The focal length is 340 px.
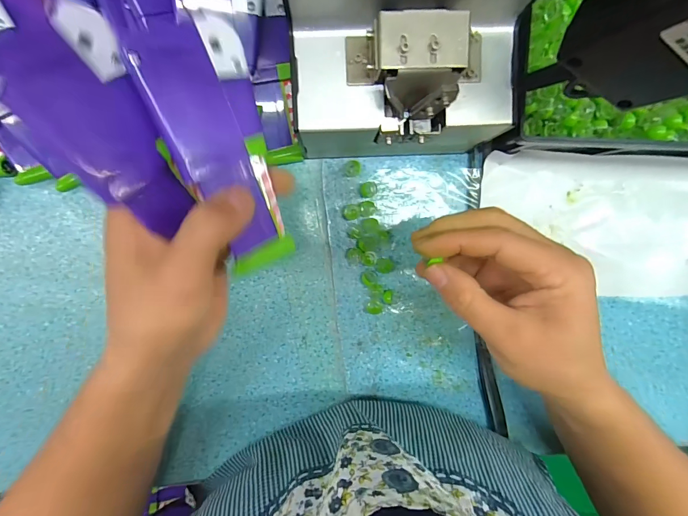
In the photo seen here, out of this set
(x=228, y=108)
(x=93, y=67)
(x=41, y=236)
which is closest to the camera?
(x=93, y=67)

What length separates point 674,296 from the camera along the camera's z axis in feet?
0.949

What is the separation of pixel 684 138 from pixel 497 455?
0.273 metres

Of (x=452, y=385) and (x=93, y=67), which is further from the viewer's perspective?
(x=452, y=385)

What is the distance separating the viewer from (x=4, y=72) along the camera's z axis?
116mm

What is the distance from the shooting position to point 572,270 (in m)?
0.171

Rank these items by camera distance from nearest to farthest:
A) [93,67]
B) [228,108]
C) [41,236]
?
[93,67]
[228,108]
[41,236]

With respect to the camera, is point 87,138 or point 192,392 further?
point 192,392

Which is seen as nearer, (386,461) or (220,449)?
(386,461)

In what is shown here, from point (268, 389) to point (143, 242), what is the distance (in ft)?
0.575

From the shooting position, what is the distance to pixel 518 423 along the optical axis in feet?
0.960

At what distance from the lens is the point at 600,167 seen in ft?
0.900

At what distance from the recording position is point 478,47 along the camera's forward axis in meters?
0.187

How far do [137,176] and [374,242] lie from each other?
0.553 feet

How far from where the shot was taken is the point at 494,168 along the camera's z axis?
0.868ft

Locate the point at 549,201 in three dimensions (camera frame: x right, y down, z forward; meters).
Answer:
(0.166, -0.045, 0.276)

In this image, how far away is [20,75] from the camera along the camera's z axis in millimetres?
120

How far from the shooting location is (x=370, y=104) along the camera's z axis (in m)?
0.189

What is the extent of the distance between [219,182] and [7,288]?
238 millimetres

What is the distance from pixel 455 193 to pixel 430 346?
12.7 cm

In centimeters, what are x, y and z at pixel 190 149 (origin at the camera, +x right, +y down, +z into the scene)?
(-7.0, -5.0, 15.7)

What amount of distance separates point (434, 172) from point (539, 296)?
13.2cm

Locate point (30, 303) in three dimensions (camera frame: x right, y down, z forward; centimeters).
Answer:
(-24.8, 3.6, 27.2)
